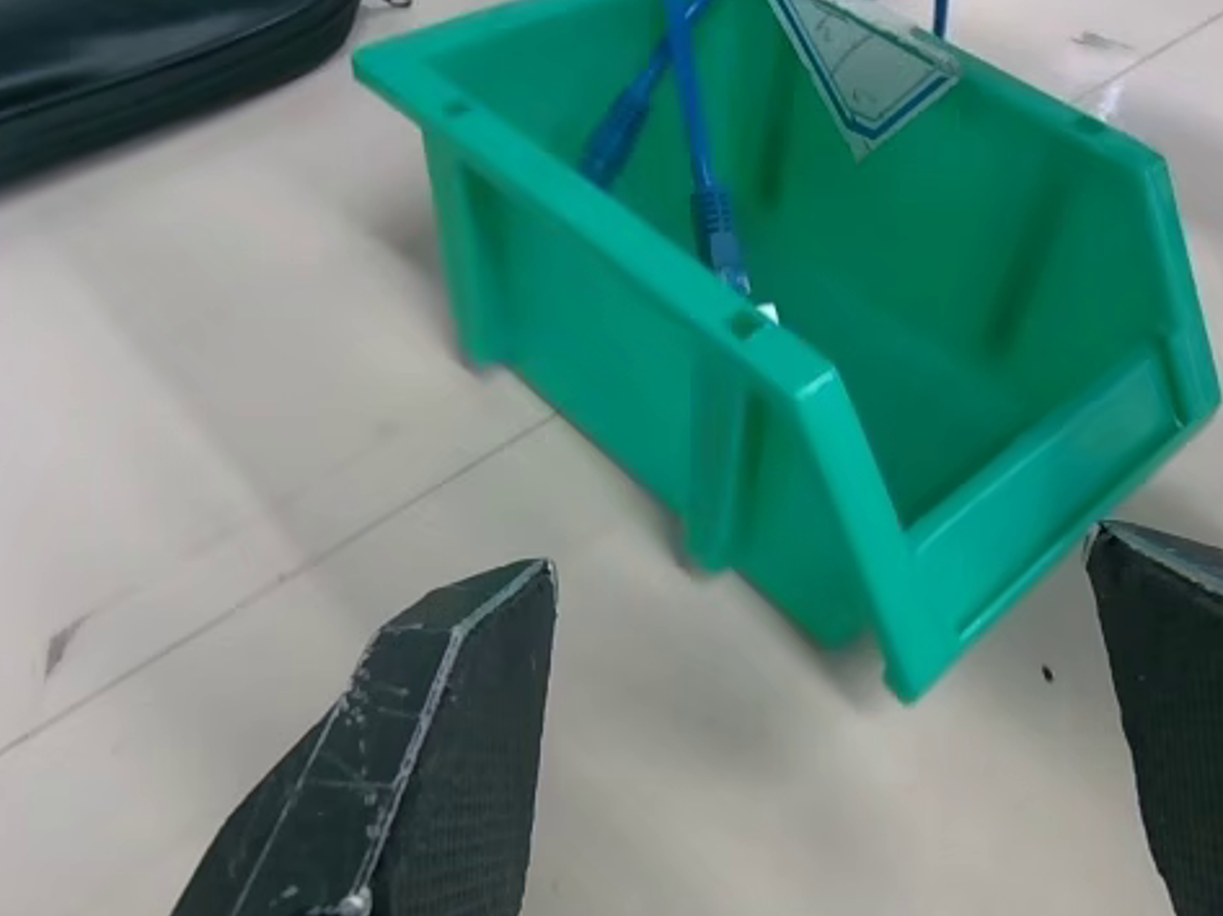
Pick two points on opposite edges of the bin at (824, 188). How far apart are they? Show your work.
True span ≈ 12.4 cm
Edge pixels: (597, 444), (953, 45)
Span in the image = √((953 − 597)² + (444 − 45)²) = 535 px
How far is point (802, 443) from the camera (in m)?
0.168
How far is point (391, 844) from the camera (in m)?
0.061
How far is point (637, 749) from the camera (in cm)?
20.8
